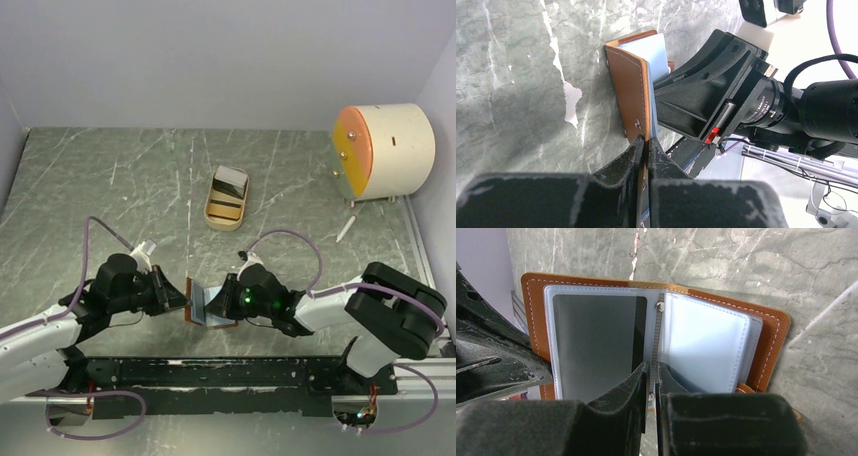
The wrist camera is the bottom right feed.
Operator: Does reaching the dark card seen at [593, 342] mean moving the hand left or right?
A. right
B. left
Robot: B
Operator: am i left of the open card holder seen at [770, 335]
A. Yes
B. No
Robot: A
